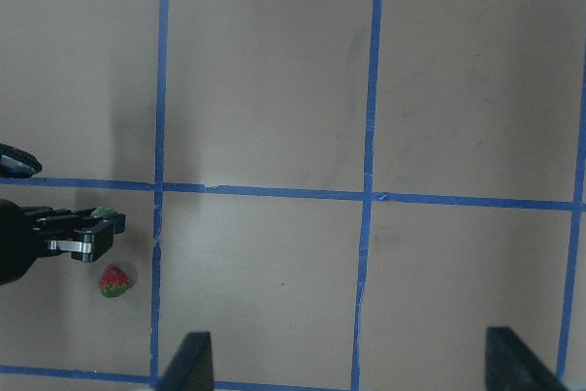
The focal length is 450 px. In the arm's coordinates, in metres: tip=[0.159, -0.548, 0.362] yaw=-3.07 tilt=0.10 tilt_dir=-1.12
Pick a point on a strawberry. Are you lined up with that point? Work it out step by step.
Strawberry: at (114, 282)
Going straight down, the gripper lands at: (338, 225)
Error right in the picture ~ -0.258 m
Error up in the picture ~ -0.060 m
Picture right, in the arm's axes = (cos(yaw), sin(yaw)) = (cos(-3.07), sin(-3.07)) = (-0.997, -0.072)
Picture up, in the arm's axes = (-sin(yaw), cos(yaw)) = (0.072, -0.997)
Move = error right * picture right + error up * picture up = -0.258 * (-0.997, -0.072) + (-0.060) * (0.072, -0.997) = (0.253, 0.078) m
New position = tip + move = (0.159, -0.548) + (0.253, 0.078) = (0.412, -0.470) m
Distance to move = sqrt(0.253**2 + 0.078**2) = 0.265 m
Lined up (within 0.02 m)? 0.265 >= 0.02, so no
